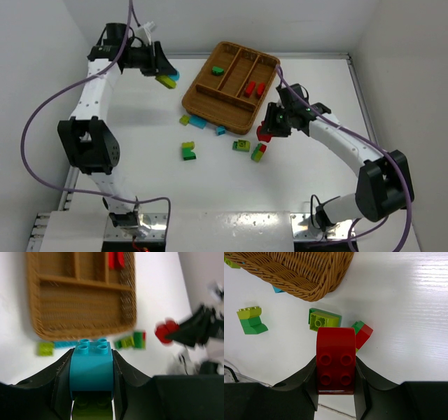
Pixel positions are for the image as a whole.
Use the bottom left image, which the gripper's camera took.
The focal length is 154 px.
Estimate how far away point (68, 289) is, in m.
0.383
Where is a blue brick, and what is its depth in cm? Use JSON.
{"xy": [91, 368], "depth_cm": 10.8}
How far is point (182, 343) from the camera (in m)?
0.414
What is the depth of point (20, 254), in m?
0.325
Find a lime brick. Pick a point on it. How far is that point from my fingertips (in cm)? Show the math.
Where the fingertips would meet: at (93, 352), depth ≈ 14.9 cm
Lime brick: at (92, 413), depth ≈ 10.4 cm
Ahead = object depth - fingertip depth = 10.4 - 14.9 = -4.5 cm
Right of the fingertips ≈ 0.1 cm
Down from the fingertips ≈ 3.6 cm
Straight-line distance = √(ahead² + right² + down²) = √((-4.5)² + 0.1² + 3.6²) = 5.8 cm
